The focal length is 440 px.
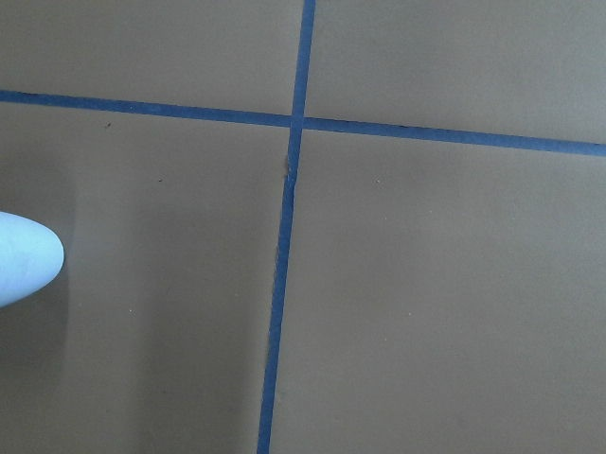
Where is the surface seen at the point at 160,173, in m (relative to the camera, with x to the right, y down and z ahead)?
(-0.121, -0.044, 0.370)

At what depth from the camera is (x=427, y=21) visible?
0.37m

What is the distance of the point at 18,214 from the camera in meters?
0.37

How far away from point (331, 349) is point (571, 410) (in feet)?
0.67

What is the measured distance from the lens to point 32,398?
37.0 centimetres

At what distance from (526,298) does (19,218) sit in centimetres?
40.5

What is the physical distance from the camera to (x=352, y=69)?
36.7cm

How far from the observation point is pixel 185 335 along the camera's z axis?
368 millimetres

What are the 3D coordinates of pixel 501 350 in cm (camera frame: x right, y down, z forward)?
(16.3, 10.3, 36.1)

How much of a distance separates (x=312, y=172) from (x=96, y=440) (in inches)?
11.45

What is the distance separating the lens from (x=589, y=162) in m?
0.36

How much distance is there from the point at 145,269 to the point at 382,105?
0.24m

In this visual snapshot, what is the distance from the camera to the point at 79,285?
1.216ft

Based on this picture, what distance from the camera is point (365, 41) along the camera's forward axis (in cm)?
36.7

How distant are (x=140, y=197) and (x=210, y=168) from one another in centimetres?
6.4

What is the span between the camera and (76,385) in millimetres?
370

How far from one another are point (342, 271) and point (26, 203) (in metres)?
0.27

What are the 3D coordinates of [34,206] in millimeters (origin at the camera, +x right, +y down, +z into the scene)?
(-230, -16, 372)
